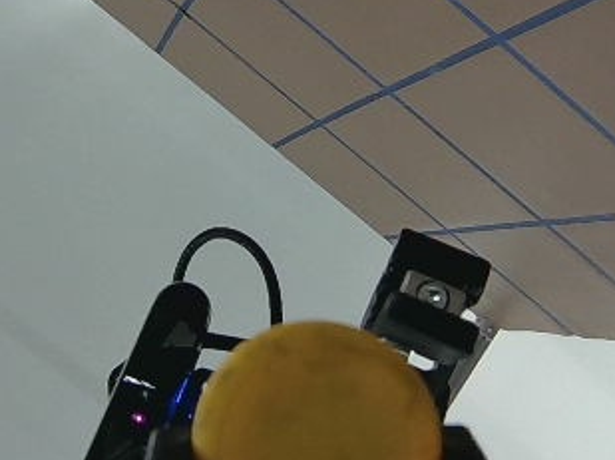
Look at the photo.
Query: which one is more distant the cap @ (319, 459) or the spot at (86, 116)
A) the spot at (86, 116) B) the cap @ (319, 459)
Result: A
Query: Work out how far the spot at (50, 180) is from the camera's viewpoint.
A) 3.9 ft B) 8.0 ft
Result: B
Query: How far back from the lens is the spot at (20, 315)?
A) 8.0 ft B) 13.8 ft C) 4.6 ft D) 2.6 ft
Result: A
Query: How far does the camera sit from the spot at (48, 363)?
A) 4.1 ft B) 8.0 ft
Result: B
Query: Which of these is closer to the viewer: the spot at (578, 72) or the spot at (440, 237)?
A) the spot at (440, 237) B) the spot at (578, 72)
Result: B
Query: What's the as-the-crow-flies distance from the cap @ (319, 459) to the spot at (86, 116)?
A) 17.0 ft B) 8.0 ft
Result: B
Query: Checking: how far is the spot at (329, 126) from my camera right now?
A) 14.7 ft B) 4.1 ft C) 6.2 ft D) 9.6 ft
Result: B
